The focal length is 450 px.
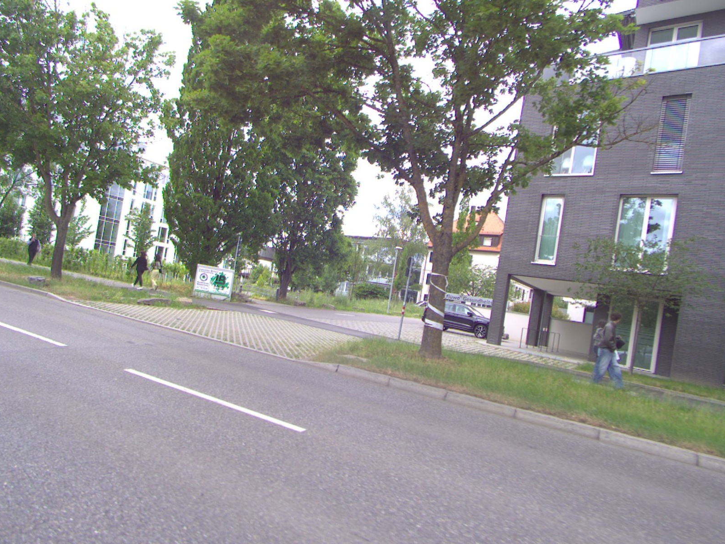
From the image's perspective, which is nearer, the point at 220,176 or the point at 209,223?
the point at 209,223

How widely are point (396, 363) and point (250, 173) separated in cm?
1578

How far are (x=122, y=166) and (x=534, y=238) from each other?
1737 cm

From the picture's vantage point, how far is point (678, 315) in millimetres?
16811

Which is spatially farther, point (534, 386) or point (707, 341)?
point (707, 341)

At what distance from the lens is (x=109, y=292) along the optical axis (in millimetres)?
15280

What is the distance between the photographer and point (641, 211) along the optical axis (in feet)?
55.8

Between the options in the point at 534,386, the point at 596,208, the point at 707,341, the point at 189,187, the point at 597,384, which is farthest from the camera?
the point at 189,187

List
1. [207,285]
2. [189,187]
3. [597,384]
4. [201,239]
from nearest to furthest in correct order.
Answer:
[597,384] < [207,285] < [201,239] < [189,187]

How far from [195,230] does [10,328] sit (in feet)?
49.1

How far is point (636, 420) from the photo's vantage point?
21.2ft

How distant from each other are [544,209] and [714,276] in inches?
234

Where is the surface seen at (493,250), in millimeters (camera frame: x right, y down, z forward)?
(17619, -2692, 61499)

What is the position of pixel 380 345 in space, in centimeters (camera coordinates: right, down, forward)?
(41, 168, 1058)

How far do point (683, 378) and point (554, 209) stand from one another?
287 inches

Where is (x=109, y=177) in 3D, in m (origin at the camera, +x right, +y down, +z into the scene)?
(-10.43, -3.77, 18.00)

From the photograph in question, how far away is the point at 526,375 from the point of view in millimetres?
9428

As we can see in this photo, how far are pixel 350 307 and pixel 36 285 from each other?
20.4 m

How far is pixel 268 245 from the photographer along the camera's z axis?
28055mm

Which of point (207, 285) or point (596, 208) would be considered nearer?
point (596, 208)

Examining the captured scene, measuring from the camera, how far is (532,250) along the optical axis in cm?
1849

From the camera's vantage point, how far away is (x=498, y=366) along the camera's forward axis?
9764 millimetres

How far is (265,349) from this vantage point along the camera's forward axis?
30.5ft
